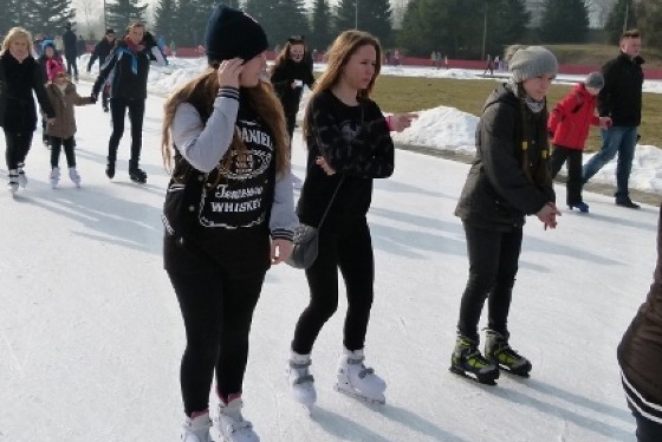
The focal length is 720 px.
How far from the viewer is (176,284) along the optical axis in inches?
100

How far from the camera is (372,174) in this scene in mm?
3092

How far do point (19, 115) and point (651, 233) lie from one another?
19.5 feet

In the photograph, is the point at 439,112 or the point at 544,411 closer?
the point at 544,411

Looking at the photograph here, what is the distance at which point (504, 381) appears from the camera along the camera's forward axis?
3.53 meters

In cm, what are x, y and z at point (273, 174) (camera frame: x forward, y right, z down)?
(265, -21, -17)

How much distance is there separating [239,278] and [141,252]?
9.90 ft

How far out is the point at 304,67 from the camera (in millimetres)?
6325

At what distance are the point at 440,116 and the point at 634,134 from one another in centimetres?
501

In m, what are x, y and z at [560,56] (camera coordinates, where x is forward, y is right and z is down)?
(63.26, 20.45, -14.67)

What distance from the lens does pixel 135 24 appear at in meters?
7.53

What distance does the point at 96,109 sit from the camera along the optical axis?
14940 mm

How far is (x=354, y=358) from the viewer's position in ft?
10.8

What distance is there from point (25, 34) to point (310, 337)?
5.01 meters

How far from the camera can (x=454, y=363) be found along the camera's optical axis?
3548 millimetres

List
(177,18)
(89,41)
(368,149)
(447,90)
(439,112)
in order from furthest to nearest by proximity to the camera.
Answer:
1. (177,18)
2. (89,41)
3. (447,90)
4. (439,112)
5. (368,149)

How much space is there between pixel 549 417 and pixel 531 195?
98cm

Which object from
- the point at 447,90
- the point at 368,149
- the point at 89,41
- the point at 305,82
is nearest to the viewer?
the point at 368,149

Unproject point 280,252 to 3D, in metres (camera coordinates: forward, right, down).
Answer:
(2.66, -0.18, 0.11)

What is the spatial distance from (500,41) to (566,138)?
6006 centimetres

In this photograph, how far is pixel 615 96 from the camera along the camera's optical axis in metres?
7.18

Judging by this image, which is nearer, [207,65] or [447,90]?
[207,65]

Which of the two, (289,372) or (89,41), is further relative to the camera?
(89,41)
